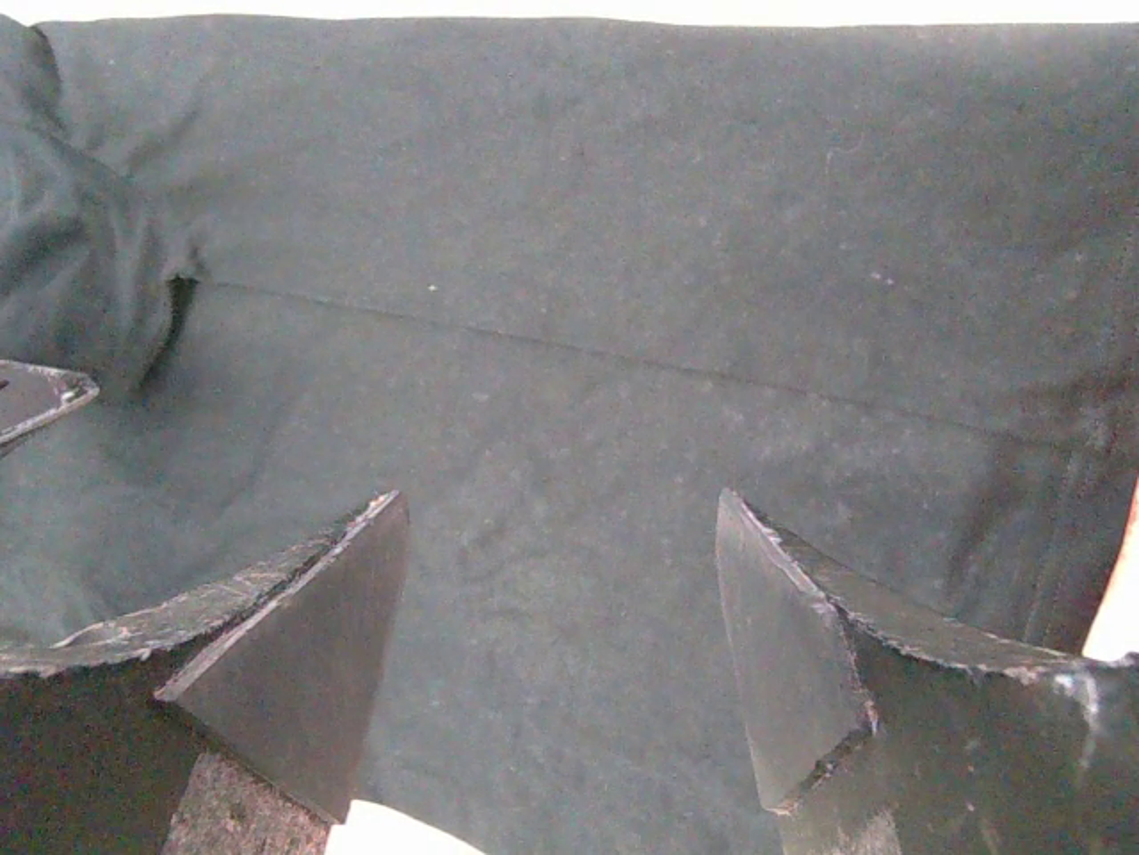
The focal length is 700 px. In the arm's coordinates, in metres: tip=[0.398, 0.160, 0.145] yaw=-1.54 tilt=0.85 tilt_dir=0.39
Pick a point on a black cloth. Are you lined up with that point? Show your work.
Black cloth: at (559, 280)
Spot straight below the gripper: (697, 441)
Offset right in the picture ≈ -0.056 m
Offset up in the picture ≈ 0.063 m
Picture right, in the arm's axes = (cos(yaw), sin(yaw)) = (cos(-1.54), sin(-1.54)) = (0.031, -1.000)
Picture up, in the arm's axes = (-sin(yaw), cos(yaw)) = (1.000, 0.031)
Move = offset right * picture right + offset up * picture up = -0.056 * (0.031, -1.000) + 0.063 * (1.000, 0.031) = (0.061, 0.058) m
Target = tip + move = (0.398, 0.160) + (0.061, 0.058) = (0.459, 0.218) m
Length of the move = sqrt(0.061^2 + 0.058^2) = 0.084 m
Lined up (within 0.02 m)? 0.084 >= 0.02, so no
